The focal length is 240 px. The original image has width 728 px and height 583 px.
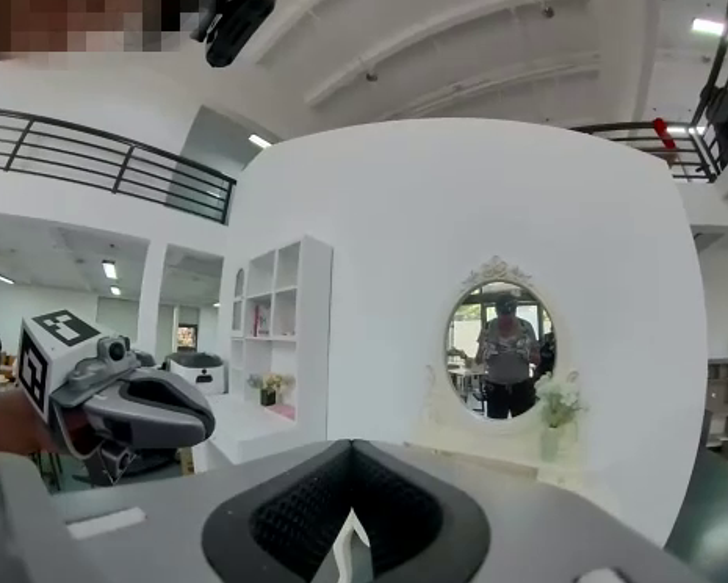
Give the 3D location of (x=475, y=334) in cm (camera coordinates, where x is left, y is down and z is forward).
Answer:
(-48.4, 17.9, 96.7)

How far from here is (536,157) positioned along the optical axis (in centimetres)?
94.2

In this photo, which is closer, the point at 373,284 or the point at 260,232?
the point at 373,284

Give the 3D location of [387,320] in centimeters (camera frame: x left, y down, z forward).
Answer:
(-12.7, 15.6, 126.7)

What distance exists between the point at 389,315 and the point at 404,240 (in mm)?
420

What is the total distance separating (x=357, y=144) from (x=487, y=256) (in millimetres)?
1348

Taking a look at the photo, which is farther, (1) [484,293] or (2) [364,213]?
(2) [364,213]

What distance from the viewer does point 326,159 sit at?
75.96 inches

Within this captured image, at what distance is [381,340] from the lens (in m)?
1.266

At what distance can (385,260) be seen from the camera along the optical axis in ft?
4.417

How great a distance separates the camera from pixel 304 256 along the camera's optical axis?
144.6 centimetres

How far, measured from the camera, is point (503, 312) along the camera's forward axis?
91.3 cm

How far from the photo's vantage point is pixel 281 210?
2207mm

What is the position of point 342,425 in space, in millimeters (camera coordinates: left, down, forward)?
(134, 828, 1325)

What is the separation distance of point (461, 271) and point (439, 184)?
0.519m

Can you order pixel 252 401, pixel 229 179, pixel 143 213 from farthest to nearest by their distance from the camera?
pixel 229 179 → pixel 143 213 → pixel 252 401

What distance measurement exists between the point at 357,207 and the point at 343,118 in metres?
4.807

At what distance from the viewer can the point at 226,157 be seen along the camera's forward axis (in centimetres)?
392.8

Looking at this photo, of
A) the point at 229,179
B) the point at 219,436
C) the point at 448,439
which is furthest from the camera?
the point at 229,179

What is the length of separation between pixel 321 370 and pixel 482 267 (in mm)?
1093

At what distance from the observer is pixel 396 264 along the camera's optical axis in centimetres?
129.7

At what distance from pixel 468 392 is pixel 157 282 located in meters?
3.312

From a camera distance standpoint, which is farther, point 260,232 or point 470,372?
point 260,232
